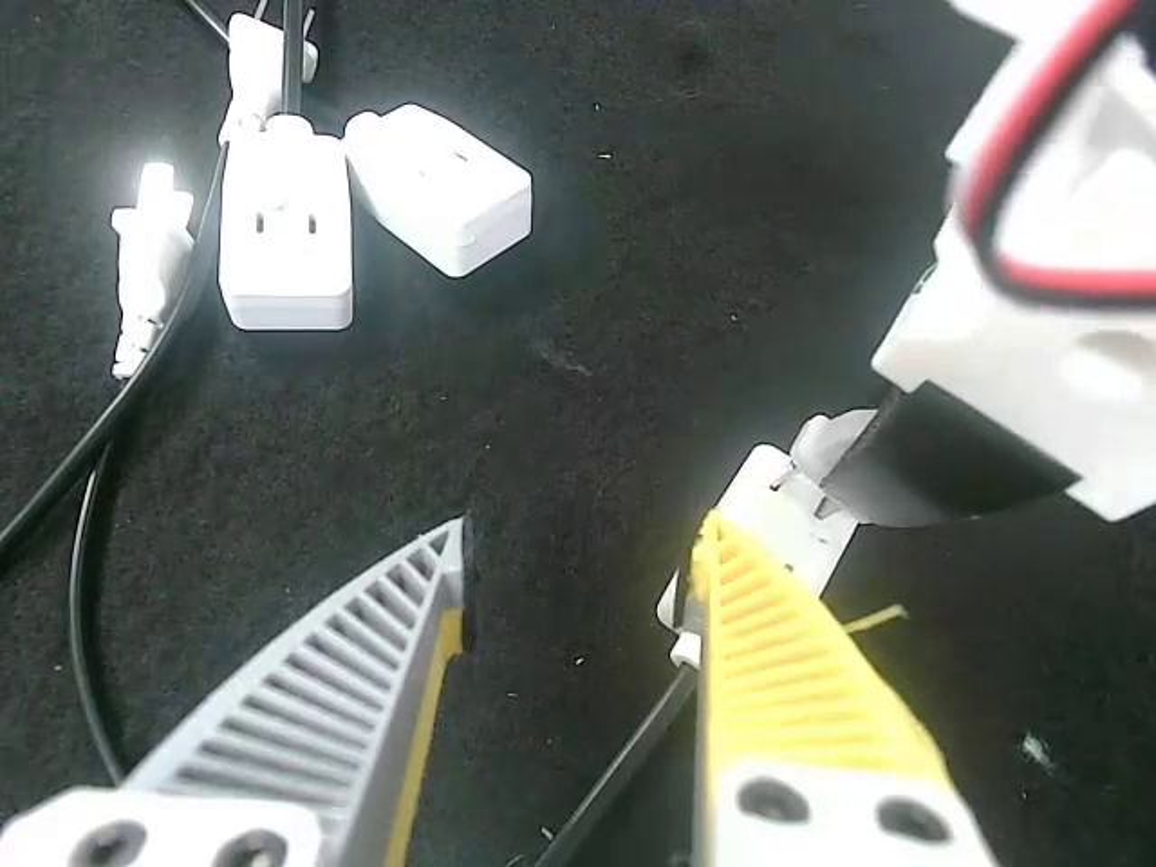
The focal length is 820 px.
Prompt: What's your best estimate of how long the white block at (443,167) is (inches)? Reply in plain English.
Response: In the real world, the longest dimension of the white block at (443,167) is about 2.3in.

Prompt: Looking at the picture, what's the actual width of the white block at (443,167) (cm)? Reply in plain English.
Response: The physical width of the white block at (443,167) comes out to 3.6cm.

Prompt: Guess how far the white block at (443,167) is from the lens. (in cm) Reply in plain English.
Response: The distance from the camera to the white block at (443,167) is 22.1cm.

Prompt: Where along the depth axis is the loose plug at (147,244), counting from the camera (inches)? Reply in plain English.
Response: Relative to the camera, the loose plug at (147,244) sits at a depth of 8.0in.

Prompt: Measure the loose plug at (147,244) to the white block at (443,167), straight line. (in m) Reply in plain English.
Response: Measured in 3D, the distance from the loose plug at (147,244) to the white block at (443,167) is 0.077m.

